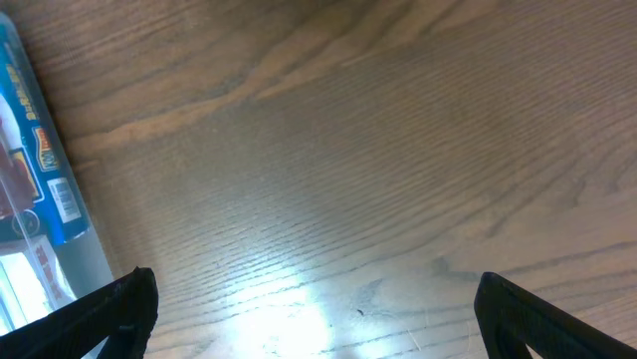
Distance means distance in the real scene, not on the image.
[request] Measure how far the spot at pixel column 220, row 203 and the spot at pixel column 625, row 219 are from each other.
[reply] approximately 35.4 cm
[request] 14 cm — is the spot at pixel column 426, row 281 closer than that to the camera?
[reply] no
[request] Let me check the distance from the spot at pixel column 222, row 277 to the spot at pixel column 362, row 266.
[reply] approximately 12.4 cm
[request] How far is the spot at pixel column 220, row 203 from where the picture was taken?
[reply] approximately 27.4 cm
[request] depth from camera for the spot at pixel column 625, row 219
[reply] approximately 28.2 cm
